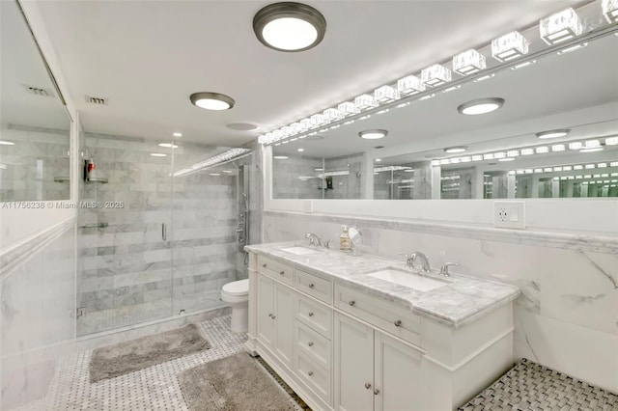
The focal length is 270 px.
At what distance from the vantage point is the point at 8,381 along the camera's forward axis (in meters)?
0.74

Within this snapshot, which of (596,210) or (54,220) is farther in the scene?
(54,220)

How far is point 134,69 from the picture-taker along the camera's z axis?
5.37ft

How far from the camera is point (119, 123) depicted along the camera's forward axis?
2.79 m

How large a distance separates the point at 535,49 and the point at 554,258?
3.05 feet

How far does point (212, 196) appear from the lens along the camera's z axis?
3.83 m

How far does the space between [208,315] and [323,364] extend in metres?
2.08

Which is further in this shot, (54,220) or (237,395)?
(237,395)

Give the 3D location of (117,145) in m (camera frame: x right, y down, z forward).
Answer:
(-2.32, -0.73, 3.28)

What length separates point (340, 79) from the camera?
5.75 ft

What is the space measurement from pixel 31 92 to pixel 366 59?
4.89 feet

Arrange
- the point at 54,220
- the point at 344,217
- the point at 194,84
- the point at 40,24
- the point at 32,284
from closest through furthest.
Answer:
the point at 32,284
the point at 40,24
the point at 54,220
the point at 194,84
the point at 344,217

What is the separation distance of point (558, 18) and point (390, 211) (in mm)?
1235

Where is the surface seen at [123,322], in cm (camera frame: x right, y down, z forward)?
(-202, 128, 294)

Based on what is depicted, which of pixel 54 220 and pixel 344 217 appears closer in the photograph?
pixel 54 220

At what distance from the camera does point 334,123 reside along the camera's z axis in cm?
233

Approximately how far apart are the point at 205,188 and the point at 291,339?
2.55m

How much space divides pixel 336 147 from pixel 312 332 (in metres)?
1.50

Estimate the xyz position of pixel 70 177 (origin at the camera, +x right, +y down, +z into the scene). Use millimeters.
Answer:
(-1838, -219, 2080)

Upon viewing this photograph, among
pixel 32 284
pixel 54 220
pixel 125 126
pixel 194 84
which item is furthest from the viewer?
pixel 125 126

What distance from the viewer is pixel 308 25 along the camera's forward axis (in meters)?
1.17

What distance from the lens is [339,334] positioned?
1.54 metres

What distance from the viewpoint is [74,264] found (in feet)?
8.30
